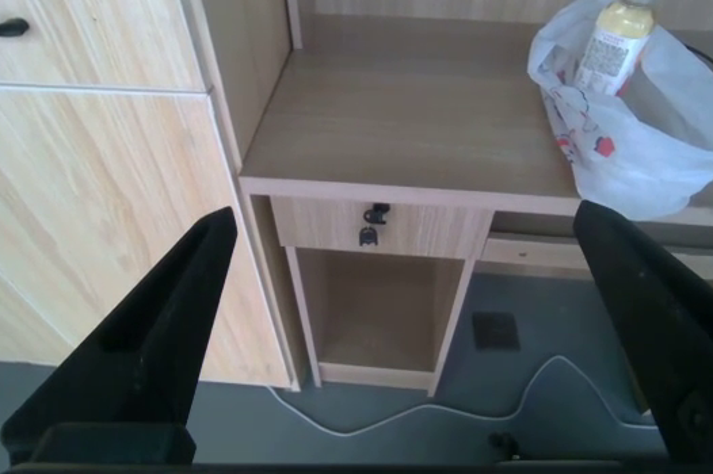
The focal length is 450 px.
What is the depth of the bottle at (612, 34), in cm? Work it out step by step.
Physical size: about 5.8 cm
Edges: (595, 26), (642, 48)
Apparent size = sqrt((642 - 595)^2 + (48 - 26)^2) = 52 px
Depth = focal length * physical size / apparent size = 450 * 5.8 / 52 = 50.2 cm
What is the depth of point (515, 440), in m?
0.934
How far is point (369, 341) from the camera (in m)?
0.958
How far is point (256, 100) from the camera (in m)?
0.559
